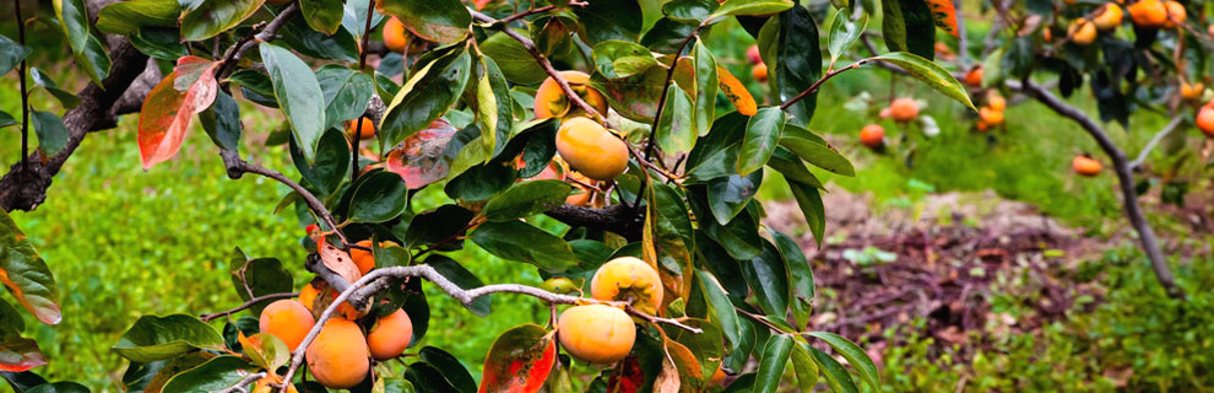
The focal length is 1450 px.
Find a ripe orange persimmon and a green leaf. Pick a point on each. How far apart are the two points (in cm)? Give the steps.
Ripe orange persimmon: pixel (596, 333), depth ≈ 123.9 cm
Green leaf: pixel (297, 96), depth ≈ 127.0 cm
Offset across the image ≈ 33.2 cm
Depth offset = 127.0 - 123.9 = 3.1 cm
Straight-line distance = √(offset across the image² + depth offset²) = √(33.2² + 3.1²) = 33.3 cm
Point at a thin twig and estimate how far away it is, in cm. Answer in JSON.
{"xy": [247, 305], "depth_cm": 157.0}
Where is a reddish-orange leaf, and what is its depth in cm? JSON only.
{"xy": [174, 108], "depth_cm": 128.2}
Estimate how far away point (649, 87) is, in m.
1.445
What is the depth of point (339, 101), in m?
1.443
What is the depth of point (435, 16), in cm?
136.1
